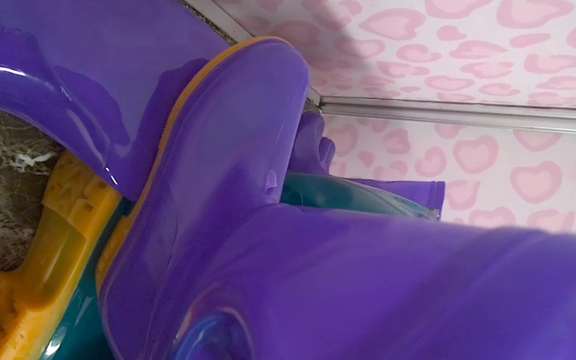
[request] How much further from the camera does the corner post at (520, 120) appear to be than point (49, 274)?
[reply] It's 39.8cm farther away.
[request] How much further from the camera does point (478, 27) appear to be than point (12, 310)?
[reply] It's 19.3cm farther away.
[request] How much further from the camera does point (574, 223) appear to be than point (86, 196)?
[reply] It's 36.7cm farther away.
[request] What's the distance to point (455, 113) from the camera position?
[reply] About 65.6cm.
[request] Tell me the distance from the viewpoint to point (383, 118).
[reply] Approximately 72.9cm.
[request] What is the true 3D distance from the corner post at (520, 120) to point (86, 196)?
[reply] Just about 68.5cm.
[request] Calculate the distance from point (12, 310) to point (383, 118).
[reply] approx 68.3cm
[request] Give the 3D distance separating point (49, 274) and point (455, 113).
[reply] ~67.7cm
